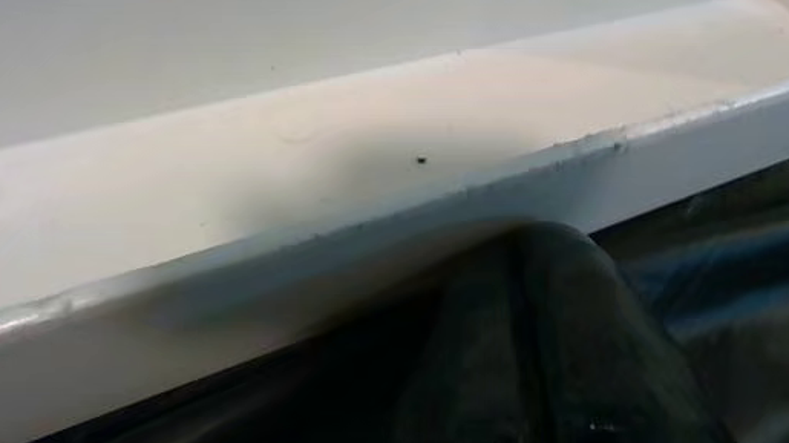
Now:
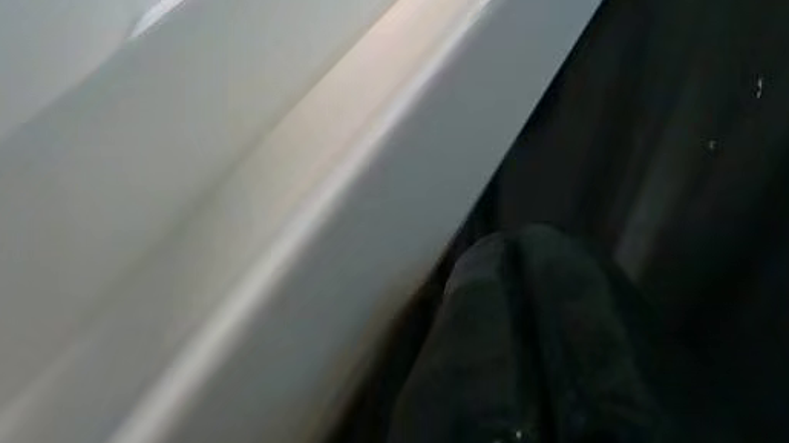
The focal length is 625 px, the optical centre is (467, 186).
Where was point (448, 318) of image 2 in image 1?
on the gripper
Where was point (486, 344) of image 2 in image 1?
on the gripper
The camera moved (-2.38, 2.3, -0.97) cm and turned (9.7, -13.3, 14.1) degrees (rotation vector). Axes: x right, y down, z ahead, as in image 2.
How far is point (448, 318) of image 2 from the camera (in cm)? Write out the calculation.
Same point in image 1: it moves with the camera, so can't triangulate
Depth ≈ 6.9 cm
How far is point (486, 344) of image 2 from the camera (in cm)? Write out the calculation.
Same point in image 1: it moves with the camera, so can't triangulate
Depth ≈ 6.4 cm
